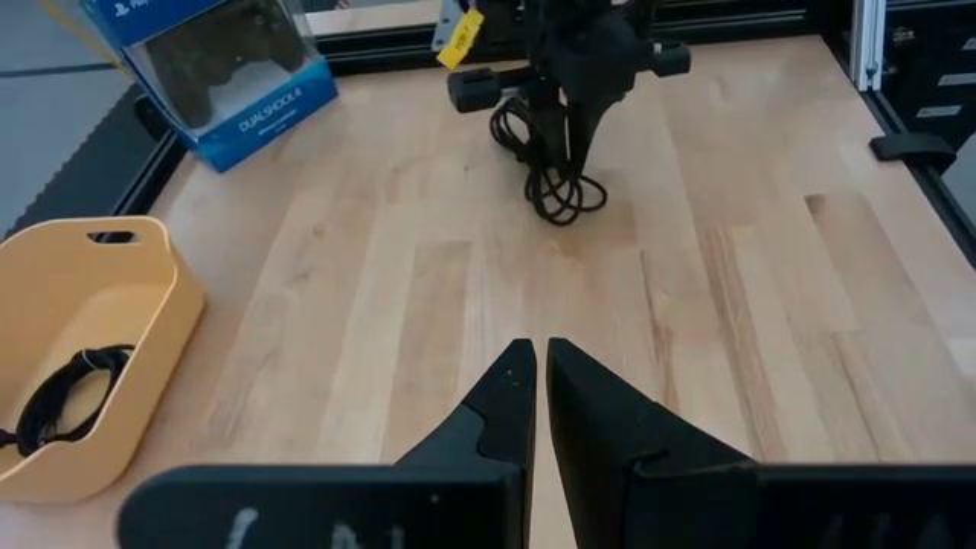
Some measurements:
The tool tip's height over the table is 223 mm.
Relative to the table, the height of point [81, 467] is 38 mm.
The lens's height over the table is 323 mm.
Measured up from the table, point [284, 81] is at 45 mm.
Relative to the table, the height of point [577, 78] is 138 mm.
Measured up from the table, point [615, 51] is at 151 mm.
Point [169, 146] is 17 mm above the table.
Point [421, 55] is 16 mm above the table.
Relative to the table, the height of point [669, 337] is 0 mm.
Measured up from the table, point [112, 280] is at 22 mm.
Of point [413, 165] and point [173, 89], point [413, 165] is lower.
